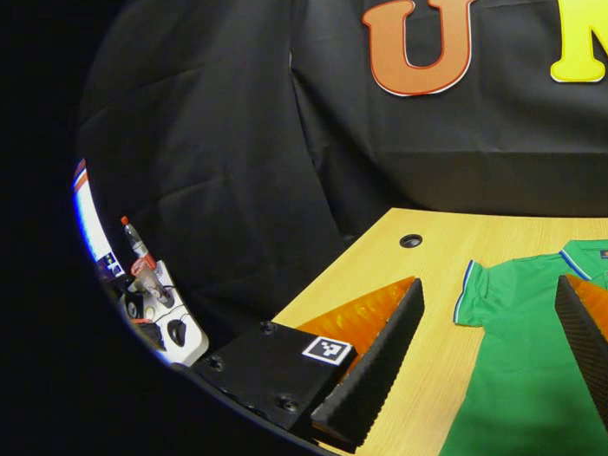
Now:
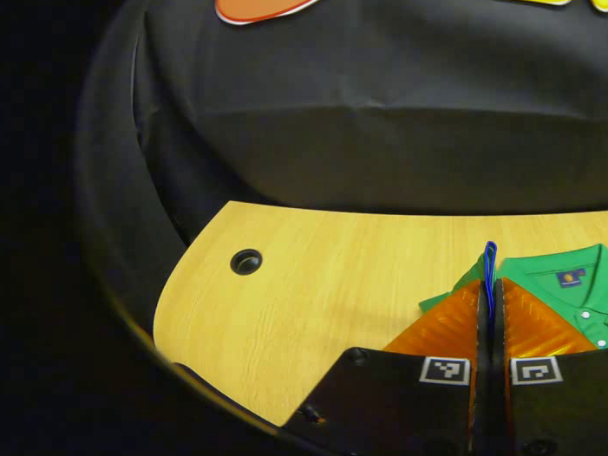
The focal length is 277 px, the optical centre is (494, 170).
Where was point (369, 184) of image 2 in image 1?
[493, 196]
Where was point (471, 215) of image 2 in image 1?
[555, 217]
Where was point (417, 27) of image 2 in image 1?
[516, 105]
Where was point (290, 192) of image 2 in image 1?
[439, 201]
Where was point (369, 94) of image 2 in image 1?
[492, 144]
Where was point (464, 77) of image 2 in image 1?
[546, 133]
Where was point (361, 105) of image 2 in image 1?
[488, 150]
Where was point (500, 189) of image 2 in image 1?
[574, 200]
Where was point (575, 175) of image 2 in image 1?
out of view
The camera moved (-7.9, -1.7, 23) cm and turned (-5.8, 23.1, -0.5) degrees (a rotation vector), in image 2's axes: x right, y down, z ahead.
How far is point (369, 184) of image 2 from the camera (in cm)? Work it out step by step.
Match in image 1: (493, 196)
Lens distortion: too large to triangulate
Depth ≈ 35.6 cm
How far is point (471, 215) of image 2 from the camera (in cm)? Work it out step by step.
Match in image 1: (555, 217)
Lens distortion: too large to triangulate
Depth ≈ 40.5 cm
